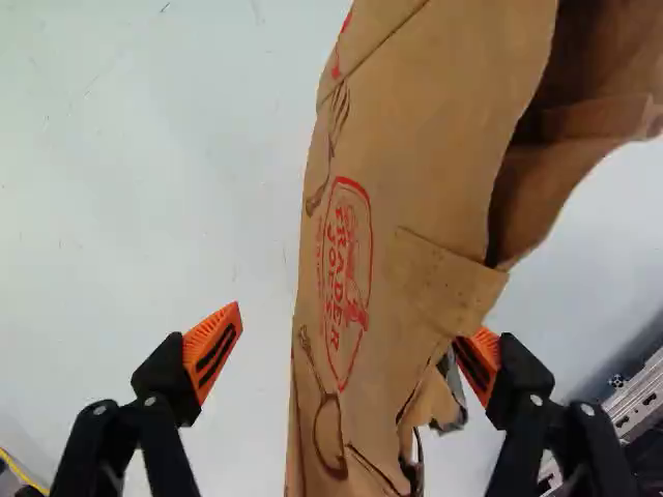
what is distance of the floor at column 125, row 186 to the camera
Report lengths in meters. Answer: Approx. 0.369 metres.
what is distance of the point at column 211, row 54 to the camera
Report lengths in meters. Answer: Approx. 0.306 metres.
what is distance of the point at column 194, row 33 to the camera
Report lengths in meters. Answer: Approx. 0.301 metres.
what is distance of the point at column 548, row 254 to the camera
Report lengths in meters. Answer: Approx. 0.348 metres.
